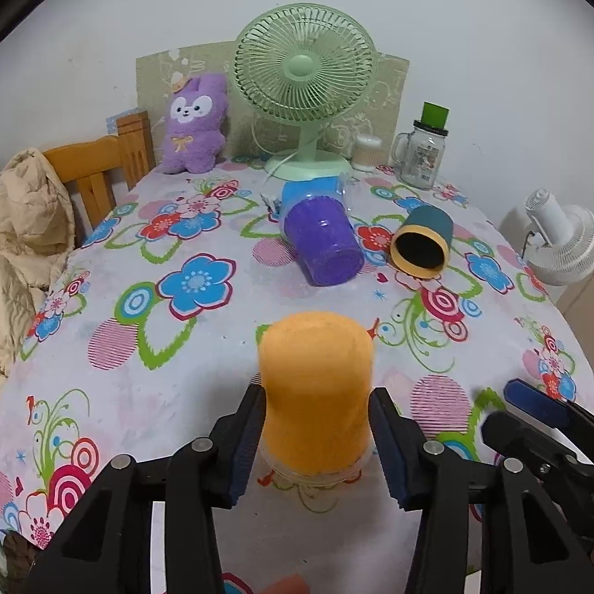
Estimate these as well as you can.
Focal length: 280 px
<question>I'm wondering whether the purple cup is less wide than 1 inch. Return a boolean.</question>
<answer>False</answer>
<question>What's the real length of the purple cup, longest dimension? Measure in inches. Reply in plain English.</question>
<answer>Measured end to end, the purple cup is approximately 3.7 inches.</answer>
